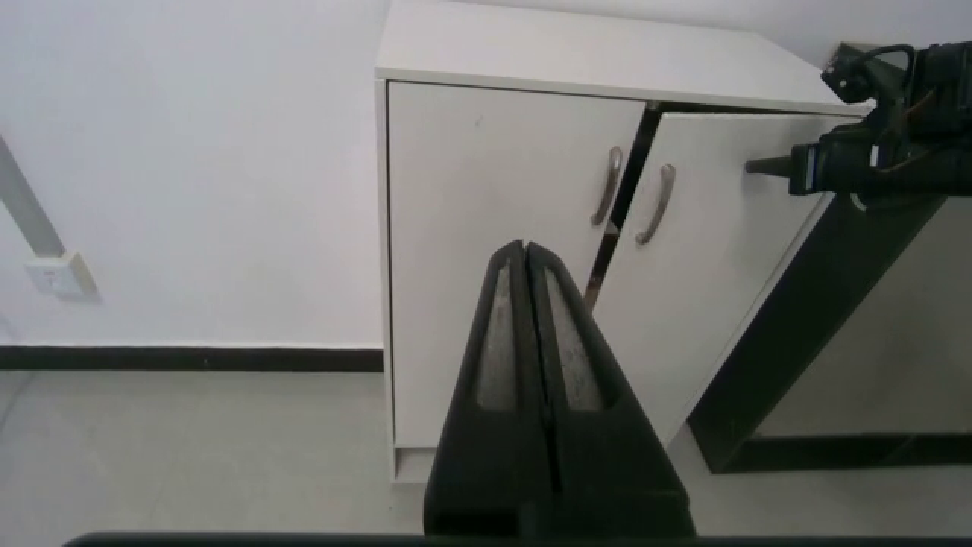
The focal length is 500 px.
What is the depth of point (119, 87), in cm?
71.3
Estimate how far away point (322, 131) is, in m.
0.78
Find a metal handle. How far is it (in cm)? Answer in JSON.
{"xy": [643, 237], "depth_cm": 59.2}
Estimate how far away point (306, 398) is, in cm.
108.0
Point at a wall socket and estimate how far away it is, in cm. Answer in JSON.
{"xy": [58, 274], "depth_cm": 88.5}
